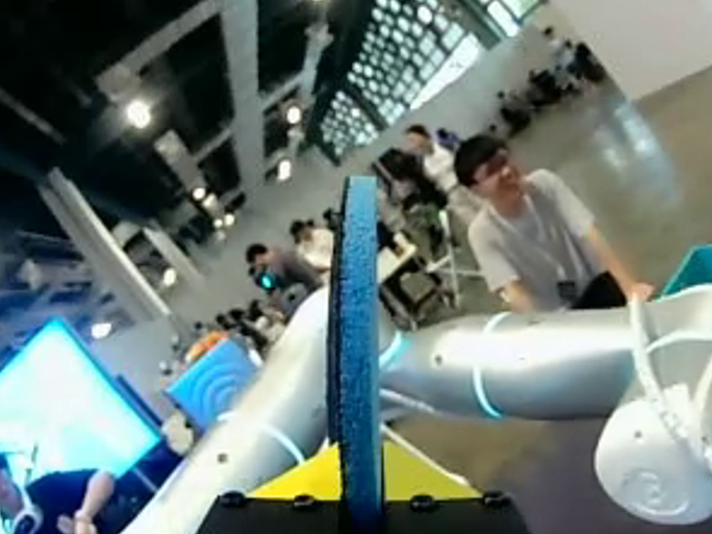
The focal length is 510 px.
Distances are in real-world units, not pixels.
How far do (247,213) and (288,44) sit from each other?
104.54 inches

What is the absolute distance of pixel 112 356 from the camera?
17.814ft

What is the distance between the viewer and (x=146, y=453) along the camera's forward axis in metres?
1.806

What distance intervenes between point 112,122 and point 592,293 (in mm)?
6331

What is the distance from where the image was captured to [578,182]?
15.701ft

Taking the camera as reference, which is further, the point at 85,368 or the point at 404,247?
the point at 404,247

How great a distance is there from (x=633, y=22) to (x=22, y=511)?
662.0 cm

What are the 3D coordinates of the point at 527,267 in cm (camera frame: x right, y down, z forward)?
(63.4, 0.1, 181.0)

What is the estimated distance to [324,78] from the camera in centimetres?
750.2

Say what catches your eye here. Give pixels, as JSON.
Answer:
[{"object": "insole", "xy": [356, 366]}]

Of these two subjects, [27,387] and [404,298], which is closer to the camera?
[27,387]

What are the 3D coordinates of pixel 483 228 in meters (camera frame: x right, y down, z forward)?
(0.469, -0.141, 1.825)

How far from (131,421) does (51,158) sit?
17.283ft

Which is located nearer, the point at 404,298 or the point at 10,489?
the point at 10,489

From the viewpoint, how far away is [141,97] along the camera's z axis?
6.028 meters

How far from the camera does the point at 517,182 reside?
168.3 cm

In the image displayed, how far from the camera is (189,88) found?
6.708 metres

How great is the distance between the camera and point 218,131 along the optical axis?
7364mm
